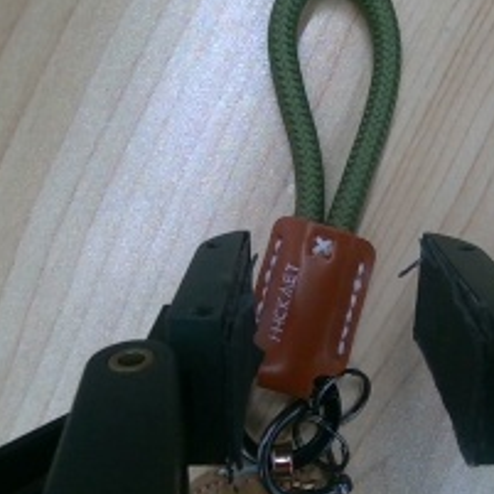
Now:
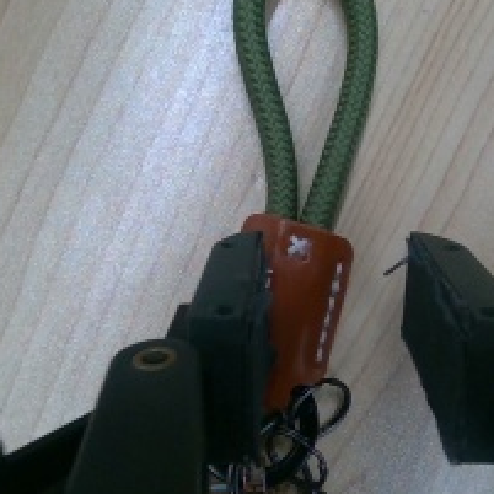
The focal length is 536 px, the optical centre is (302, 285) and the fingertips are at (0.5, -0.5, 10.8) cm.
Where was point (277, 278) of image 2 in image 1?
[301, 276]
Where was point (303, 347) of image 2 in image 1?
[327, 340]
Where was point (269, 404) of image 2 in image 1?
[292, 393]
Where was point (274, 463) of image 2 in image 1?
[299, 447]
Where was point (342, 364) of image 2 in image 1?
[365, 357]
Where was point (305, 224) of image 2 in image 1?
[330, 227]
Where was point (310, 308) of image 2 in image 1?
[333, 304]
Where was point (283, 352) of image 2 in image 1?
[306, 345]
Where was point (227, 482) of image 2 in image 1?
[257, 464]
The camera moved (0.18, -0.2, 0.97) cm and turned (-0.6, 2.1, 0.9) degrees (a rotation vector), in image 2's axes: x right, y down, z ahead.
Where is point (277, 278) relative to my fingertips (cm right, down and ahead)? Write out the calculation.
In image 1: (301, 276)
Lens distortion: small
Without the rotation = (301, 276) rotated by (0.6, -2.1, -0.9) degrees = (281, 271)
Shift in y = 271 − 278 = -7 px, too small to triangulate
Depth ≈ 11.2 cm
Right of the camera = (x − centre x) × depth ÷ focal length = (277 − 302) × 11.2 ÷ 536 = -0.5 cm
Down from the camera = (y − centre y) × depth ÷ focal length = (278 − 285) × 11.2 ÷ 536 = -0.1 cm
From the fingertips = (right, down, depth) − fingertips = (-0.5, -0.1, 11.2) − (0.5, -0.5, 10.8) = (-1.0, 0.4, 0.4) cm
Between the fingers? yes
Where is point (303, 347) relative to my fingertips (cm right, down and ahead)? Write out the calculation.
In image 1: (327, 340)
Lens distortion: small
Without the rotation = (327, 340) rotated by (0.6, -2.1, -0.9) degrees = (308, 334)
Shift in y = 334 − 347 = -13 px
Pixels from centre = 334 − 285 = 49 px
Depth = (focal length × move down − pixels from centre × move ahead) ÷ shift = (536 × (-0.2) − 49 × 0.97) ÷ (-13) = (-107.2 − 47.53) ÷ (-13) = -154.73 ÷ (-13) = 11.9 cm
Right of the camera = (x − centre x) × depth ÷ focal length = (303 − 302) × 11.9 ÷ 536 = 0.0 cm
Down from the camera = (y − centre y) × depth ÷ focal length = (347 − 285) × 11.9 ÷ 536 = 1.4 cm
From the fingertips = (right, down, depth) − fingertips = (0.0, 1.4, 11.9) − (0.5, -0.5, 10.8) = (-0.5, 1.9, 1.1) cm
Between the fingers? no
